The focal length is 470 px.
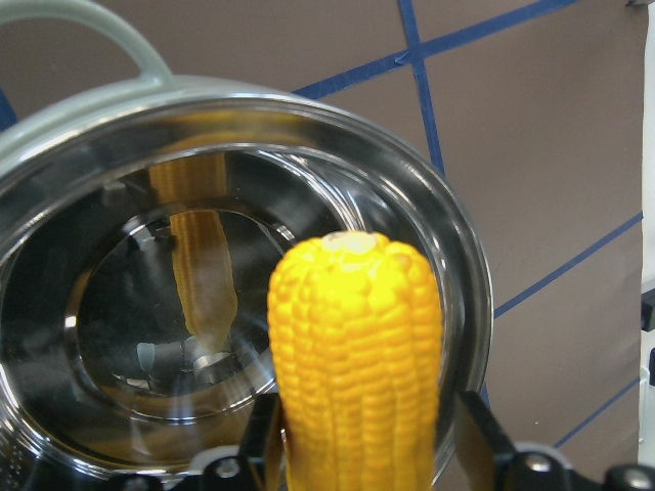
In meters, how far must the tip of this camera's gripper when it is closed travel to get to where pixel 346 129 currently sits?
0.099

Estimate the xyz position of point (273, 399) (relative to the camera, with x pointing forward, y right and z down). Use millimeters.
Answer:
(147, -18, 48)

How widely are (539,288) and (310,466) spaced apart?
14.37 inches

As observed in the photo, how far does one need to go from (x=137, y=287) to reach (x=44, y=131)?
0.141m

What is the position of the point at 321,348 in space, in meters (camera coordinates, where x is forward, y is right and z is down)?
(0.137, -0.003, 0.030)

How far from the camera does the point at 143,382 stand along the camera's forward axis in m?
0.273

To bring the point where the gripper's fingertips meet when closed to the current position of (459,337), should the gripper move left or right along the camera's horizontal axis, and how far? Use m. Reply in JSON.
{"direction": "right", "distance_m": 0.051}

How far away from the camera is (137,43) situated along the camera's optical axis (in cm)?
23.8

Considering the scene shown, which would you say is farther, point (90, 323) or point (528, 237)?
point (528, 237)

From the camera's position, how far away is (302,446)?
0.483 feet

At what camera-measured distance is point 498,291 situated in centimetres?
42.4

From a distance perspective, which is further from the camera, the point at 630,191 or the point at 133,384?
the point at 630,191

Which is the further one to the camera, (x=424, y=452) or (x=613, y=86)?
(x=613, y=86)

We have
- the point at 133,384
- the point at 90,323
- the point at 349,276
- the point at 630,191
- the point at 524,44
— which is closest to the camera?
the point at 349,276

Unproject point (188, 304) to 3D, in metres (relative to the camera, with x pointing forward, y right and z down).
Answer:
(0.274, -0.083, 0.035)

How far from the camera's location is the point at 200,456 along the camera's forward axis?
277mm

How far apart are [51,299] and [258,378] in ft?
0.414

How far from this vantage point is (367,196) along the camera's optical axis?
0.680ft

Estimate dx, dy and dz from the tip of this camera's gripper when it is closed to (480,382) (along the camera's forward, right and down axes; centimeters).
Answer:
(7.6, 6.2, 1.0)

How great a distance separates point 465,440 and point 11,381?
0.692 feet

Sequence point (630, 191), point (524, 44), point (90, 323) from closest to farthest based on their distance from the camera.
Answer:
1. point (90, 323)
2. point (524, 44)
3. point (630, 191)

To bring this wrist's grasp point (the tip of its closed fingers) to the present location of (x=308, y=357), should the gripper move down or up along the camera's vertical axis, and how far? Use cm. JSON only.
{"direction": "up", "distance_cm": 2.5}

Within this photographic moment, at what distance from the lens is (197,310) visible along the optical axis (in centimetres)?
27.7

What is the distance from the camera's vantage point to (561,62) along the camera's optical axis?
376 millimetres

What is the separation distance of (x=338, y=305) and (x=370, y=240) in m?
0.025

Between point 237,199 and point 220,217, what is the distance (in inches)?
0.63

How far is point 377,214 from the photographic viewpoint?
0.215 metres
